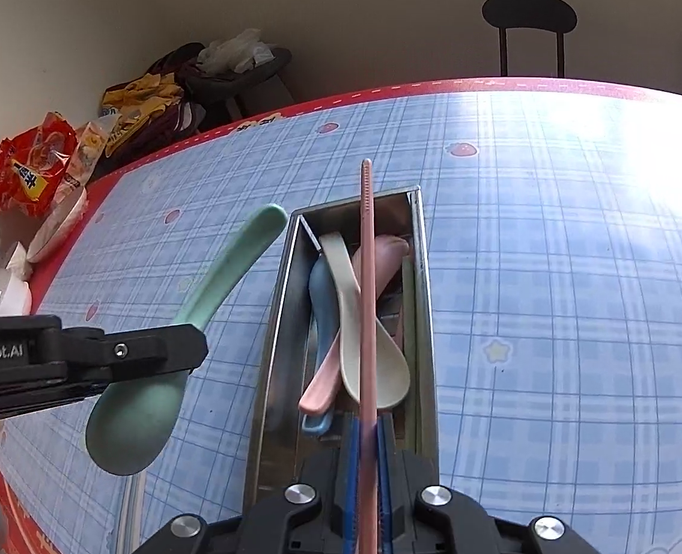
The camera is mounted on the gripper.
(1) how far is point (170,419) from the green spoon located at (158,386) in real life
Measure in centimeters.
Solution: About 1.6 centimeters, straight-line.
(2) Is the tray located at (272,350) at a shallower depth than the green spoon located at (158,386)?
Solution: No.
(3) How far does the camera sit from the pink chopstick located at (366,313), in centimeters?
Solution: 13.8 centimeters or so.
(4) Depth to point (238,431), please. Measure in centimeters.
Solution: About 22.6 centimeters from the camera.
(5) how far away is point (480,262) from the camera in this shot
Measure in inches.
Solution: That's 9.6 inches.
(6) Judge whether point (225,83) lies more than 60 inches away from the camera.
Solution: No.
